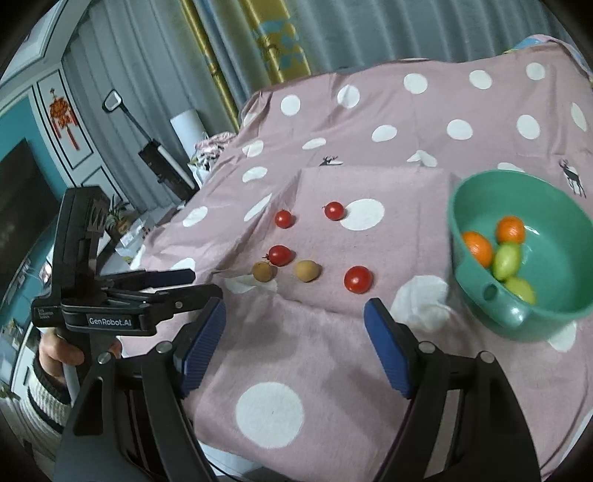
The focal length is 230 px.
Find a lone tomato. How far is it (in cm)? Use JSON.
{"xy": [358, 279], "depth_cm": 22.5}
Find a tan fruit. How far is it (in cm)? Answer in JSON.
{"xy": [264, 271], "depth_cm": 28.5}
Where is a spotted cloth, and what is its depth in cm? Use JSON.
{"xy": [371, 111], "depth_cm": 52.9}
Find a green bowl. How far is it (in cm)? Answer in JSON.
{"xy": [482, 297], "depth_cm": 11.3}
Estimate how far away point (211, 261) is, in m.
0.35
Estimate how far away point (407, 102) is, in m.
0.47
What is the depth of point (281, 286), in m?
0.28
